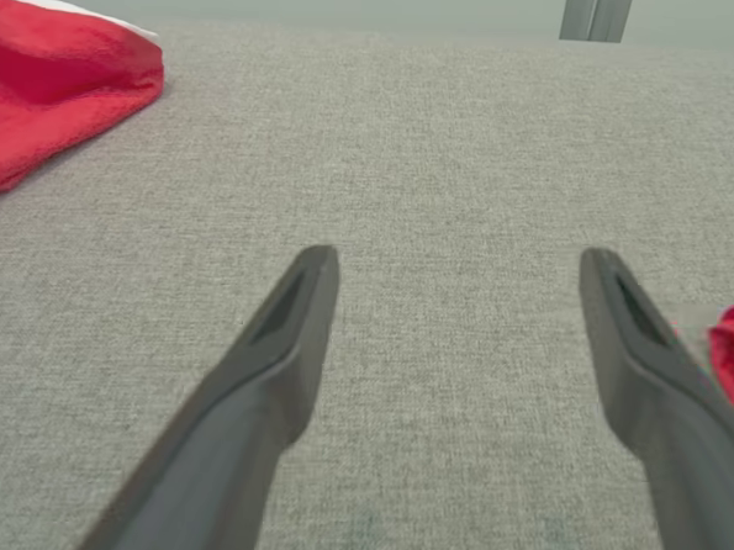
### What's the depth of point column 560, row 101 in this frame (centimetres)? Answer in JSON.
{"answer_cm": 29.8}

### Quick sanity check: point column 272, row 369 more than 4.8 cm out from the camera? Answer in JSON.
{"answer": true}

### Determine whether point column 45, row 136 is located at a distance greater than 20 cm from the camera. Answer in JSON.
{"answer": true}

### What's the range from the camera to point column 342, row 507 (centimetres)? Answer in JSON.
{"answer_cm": 15.8}

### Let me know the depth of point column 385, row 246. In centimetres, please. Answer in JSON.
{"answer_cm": 22.0}

